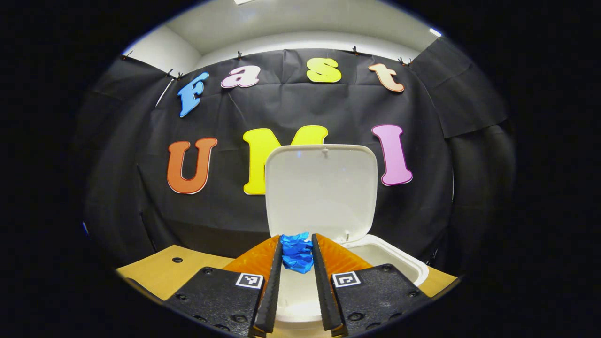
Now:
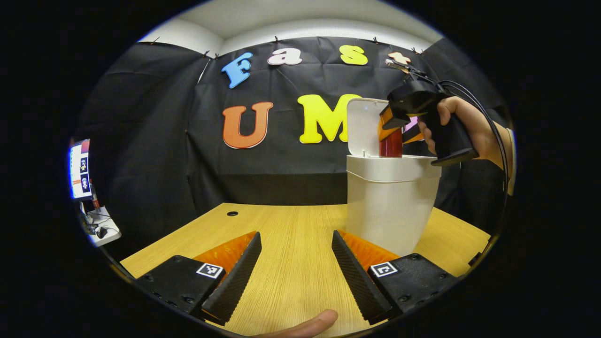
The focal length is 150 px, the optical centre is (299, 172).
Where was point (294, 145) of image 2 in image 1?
[237, 195]
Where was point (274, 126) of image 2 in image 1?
[216, 170]
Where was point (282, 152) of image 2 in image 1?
[224, 203]
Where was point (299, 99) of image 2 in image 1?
[245, 135]
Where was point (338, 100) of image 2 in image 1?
[294, 136]
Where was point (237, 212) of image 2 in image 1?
[182, 259]
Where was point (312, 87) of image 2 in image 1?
[264, 117]
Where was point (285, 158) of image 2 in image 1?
[226, 210]
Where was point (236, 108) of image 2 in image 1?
[181, 143]
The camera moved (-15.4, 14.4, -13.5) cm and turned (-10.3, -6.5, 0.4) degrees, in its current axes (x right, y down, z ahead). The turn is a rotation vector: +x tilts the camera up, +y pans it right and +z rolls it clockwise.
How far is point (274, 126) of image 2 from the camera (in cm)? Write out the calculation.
Match in image 1: (216, 170)
Lens distortion: too large to triangulate
Estimated depth ≈ 69.8 cm
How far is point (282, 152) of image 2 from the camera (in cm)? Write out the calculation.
Match in image 1: (224, 203)
Lens distortion: too large to triangulate
Estimated depth ≈ 70.0 cm
